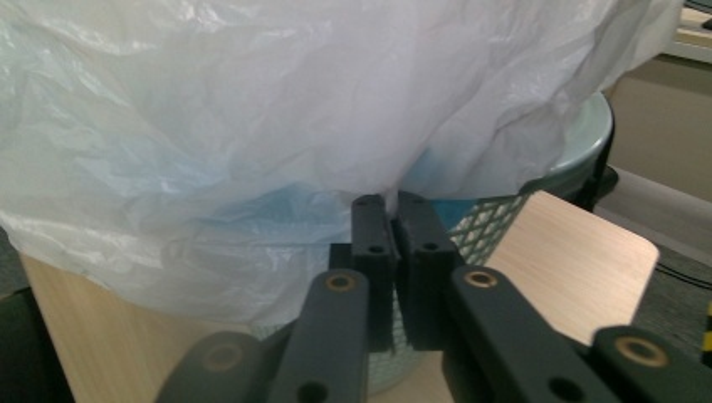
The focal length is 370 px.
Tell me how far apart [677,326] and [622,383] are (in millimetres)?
1537

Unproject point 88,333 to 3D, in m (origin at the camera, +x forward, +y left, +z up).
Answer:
(0.347, 0.256, -0.127)

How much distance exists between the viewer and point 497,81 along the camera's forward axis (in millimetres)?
103

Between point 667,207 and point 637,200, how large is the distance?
0.311ft

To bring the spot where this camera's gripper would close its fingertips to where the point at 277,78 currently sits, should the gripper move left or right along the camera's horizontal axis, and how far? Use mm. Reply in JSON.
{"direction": "left", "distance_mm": 30}

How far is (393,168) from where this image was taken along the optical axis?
114 millimetres

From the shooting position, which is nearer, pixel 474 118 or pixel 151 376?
pixel 474 118

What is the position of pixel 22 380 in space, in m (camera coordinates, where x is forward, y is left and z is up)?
(0.375, 0.343, -0.185)

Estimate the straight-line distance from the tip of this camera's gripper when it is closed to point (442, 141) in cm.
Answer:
3.2

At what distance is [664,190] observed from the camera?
1.357m

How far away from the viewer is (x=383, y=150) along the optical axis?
0.110 m

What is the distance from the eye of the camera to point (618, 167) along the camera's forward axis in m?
1.439

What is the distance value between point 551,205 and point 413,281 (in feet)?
1.762

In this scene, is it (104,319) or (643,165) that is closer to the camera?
(104,319)

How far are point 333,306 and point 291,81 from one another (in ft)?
0.216

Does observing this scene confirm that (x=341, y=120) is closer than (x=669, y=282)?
Yes

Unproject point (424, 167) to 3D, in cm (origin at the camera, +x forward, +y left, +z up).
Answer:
(12.5, -2.3, 1.2)

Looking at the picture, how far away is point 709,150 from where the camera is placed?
1.212 meters

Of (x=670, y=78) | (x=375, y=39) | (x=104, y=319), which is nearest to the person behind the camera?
(x=375, y=39)

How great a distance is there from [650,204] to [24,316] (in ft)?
5.992

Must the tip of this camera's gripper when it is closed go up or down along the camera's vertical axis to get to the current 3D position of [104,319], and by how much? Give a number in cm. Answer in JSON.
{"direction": "down", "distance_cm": 11.1}

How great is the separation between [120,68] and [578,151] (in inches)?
6.92

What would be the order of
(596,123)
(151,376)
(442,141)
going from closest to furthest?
(442,141)
(596,123)
(151,376)

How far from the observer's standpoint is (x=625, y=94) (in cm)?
131.3

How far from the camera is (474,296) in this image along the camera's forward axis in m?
0.065

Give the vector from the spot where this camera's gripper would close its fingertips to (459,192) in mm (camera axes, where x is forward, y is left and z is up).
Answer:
(22, -29, 10)

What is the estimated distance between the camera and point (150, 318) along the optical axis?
14.28 inches
